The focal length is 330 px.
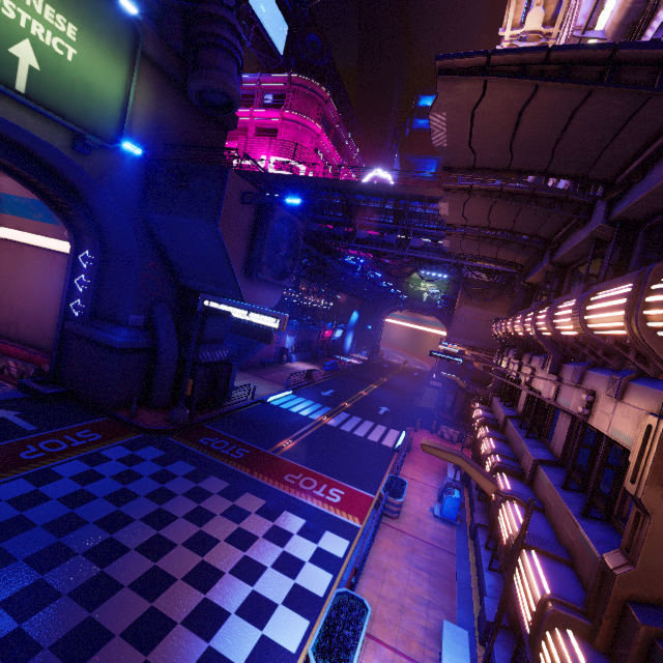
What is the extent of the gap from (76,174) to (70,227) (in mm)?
4923

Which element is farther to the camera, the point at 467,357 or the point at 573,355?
the point at 573,355

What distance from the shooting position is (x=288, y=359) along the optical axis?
41.9 meters

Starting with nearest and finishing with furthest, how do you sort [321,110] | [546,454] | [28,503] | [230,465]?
[546,454] → [28,503] → [230,465] → [321,110]

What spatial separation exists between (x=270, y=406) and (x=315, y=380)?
1104 centimetres

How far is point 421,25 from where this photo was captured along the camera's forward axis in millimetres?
67500

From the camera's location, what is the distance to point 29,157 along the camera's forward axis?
14641mm

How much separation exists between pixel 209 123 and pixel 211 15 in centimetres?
511

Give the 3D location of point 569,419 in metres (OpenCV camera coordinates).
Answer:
(6.12, 2.25, 8.54)

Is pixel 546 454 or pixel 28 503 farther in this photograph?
pixel 28 503

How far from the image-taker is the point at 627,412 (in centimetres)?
531

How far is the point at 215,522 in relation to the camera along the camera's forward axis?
11695 millimetres

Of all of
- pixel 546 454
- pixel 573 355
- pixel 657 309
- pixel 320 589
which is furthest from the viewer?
pixel 320 589

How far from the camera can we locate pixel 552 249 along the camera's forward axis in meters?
12.6

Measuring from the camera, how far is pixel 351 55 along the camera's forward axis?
79688 millimetres

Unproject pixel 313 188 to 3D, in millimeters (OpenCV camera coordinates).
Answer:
(-1673, -13241, 30594)

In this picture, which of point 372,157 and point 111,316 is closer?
point 111,316

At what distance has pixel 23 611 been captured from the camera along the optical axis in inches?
297

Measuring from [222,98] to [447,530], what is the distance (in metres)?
23.4

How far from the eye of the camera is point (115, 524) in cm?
1059

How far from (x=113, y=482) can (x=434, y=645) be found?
1191 cm

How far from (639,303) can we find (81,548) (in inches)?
545

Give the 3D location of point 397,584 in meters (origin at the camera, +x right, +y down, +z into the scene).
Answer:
(2.10, 8.07, 10.56)
